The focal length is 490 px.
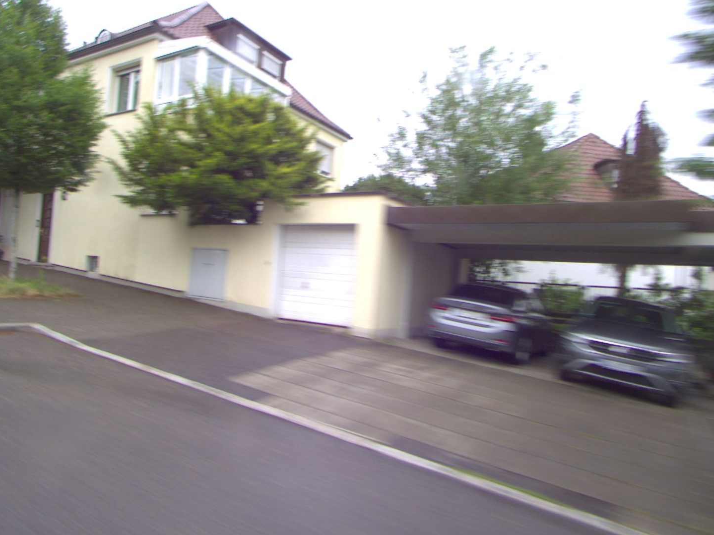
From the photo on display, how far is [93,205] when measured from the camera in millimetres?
14977

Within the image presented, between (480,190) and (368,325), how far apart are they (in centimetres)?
841

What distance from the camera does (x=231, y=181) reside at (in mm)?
10123

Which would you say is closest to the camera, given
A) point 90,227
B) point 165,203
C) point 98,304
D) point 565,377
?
point 565,377

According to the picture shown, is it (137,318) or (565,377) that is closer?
(565,377)

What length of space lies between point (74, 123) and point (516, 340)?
33.7ft

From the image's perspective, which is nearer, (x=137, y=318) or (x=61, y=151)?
(x=137, y=318)

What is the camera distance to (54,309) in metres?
9.23

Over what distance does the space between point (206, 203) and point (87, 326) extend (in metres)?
4.06

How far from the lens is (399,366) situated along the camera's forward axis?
25.2ft

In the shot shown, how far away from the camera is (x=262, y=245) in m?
11.4

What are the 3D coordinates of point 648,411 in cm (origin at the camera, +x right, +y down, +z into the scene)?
(405, 193, 689)

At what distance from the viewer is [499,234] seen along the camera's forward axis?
973 centimetres

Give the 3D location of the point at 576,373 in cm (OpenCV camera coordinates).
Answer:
(343, 159, 771)

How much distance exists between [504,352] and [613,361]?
76.0 inches

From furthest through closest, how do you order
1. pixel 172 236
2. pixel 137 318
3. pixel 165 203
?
pixel 172 236
pixel 165 203
pixel 137 318

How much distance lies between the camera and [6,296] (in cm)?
992

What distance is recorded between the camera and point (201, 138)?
1093 centimetres

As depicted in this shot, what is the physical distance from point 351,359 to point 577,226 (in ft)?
14.8

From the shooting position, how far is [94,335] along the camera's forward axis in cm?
780

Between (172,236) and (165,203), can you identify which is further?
(172,236)

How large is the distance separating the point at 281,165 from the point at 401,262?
3.69m

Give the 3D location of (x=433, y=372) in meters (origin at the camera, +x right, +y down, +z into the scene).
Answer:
(1.18, 1.56, 7.62)
